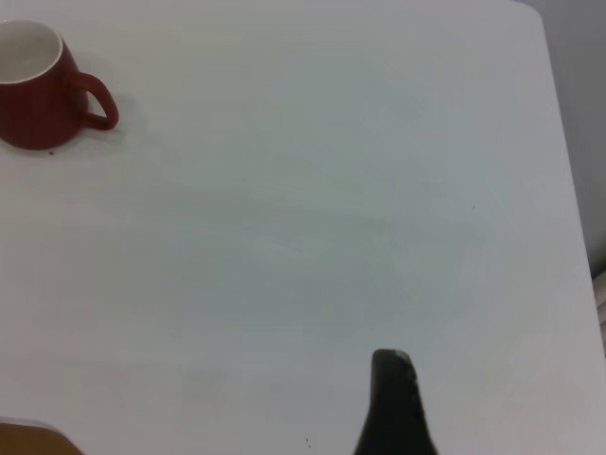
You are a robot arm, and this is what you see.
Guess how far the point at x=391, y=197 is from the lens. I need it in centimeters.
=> 56.5 cm
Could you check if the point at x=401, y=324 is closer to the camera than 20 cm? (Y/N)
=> N
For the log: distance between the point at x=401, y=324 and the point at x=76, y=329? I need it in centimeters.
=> 27.3 cm
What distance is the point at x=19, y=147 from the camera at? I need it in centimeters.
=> 54.8 cm
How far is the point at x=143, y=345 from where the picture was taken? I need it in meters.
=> 0.473 m
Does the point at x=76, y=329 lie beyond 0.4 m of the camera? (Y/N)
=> Y
